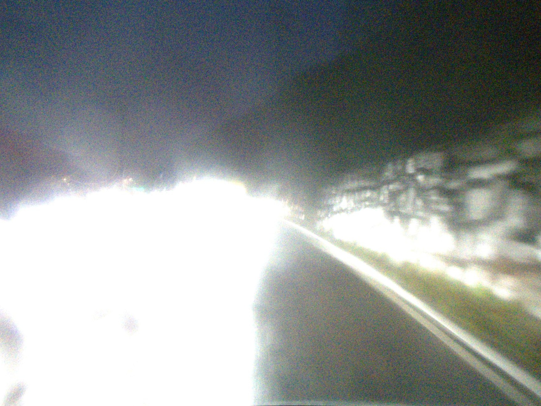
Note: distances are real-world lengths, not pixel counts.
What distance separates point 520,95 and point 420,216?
6665 millimetres

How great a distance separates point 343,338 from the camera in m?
6.00

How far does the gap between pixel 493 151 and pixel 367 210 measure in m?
10.3

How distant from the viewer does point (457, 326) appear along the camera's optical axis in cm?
659

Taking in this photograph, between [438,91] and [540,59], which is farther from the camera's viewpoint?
[438,91]

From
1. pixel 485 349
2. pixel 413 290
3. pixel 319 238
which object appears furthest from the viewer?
pixel 319 238

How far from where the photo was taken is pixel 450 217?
32.3 feet

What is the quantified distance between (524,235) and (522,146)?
120 cm

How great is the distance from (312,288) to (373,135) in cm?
2674

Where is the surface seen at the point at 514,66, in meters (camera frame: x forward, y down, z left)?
(14.61, -3.55, -6.64)

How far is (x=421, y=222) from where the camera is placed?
12270 mm

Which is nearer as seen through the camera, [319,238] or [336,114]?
[319,238]

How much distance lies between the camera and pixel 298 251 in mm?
16875

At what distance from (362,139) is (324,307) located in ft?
102

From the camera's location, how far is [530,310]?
6492mm

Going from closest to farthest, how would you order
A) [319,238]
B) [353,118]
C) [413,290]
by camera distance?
1. [413,290]
2. [319,238]
3. [353,118]

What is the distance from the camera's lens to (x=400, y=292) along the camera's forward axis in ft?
30.0

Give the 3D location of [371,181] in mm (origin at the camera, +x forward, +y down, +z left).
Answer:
(18579, -689, -3460)

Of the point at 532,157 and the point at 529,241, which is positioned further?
the point at 532,157

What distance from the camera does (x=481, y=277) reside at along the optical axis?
26.3 ft

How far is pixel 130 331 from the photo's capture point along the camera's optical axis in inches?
256

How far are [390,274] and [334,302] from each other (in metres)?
2.65

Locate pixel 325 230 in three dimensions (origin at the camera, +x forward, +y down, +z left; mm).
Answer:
(25016, 1214, -2538)
